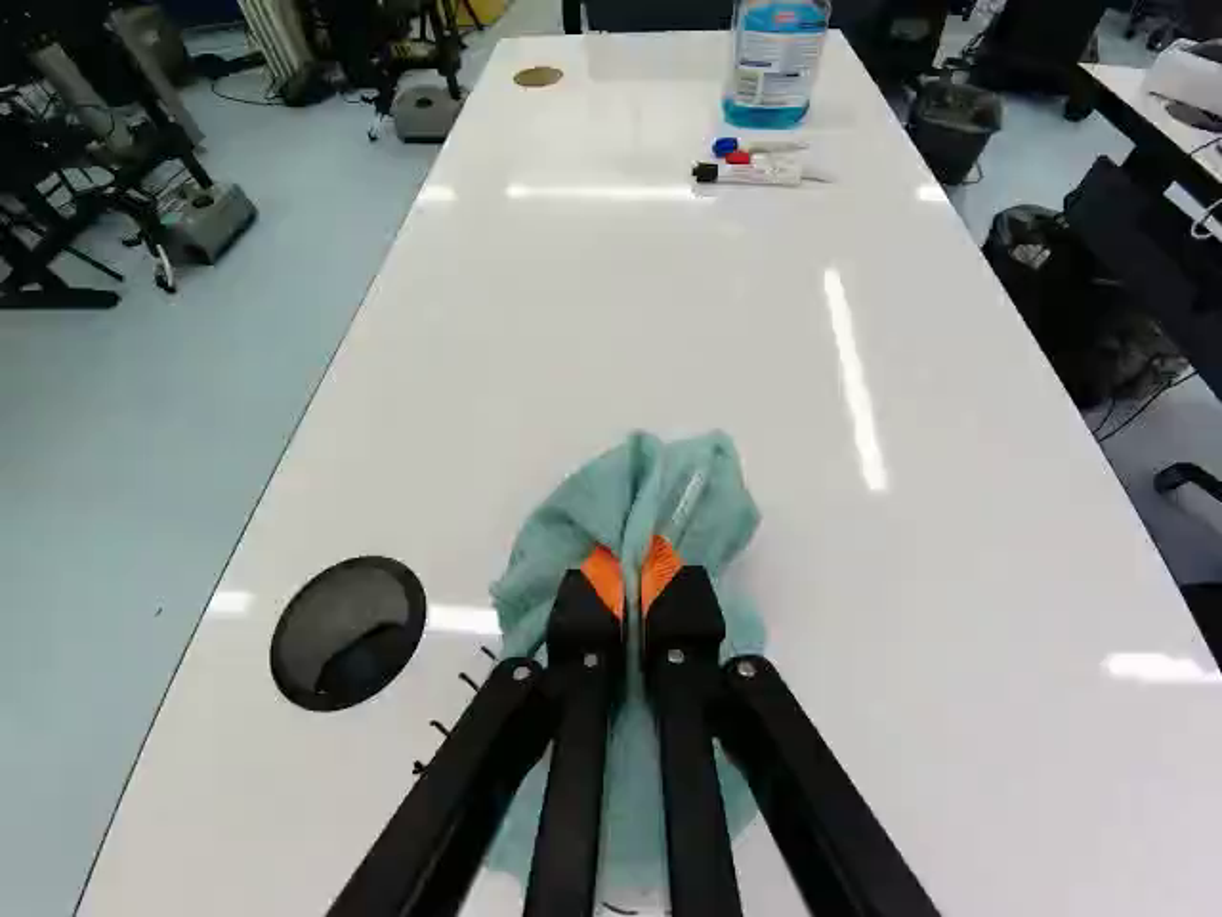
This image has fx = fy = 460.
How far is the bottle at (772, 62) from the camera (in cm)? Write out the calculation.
Real size ≈ 10.1 cm
Opposite edges: (733, 57), (816, 68)
Size in the image = √((816 − 733)² + (68 − 57)²) = 84 px
Distance = focal length × real size ÷ size in the image = 460 × 10.1 ÷ 84 = 55.3 cm
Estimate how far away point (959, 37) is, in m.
2.762
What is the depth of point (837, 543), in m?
0.290
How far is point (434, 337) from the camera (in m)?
0.397
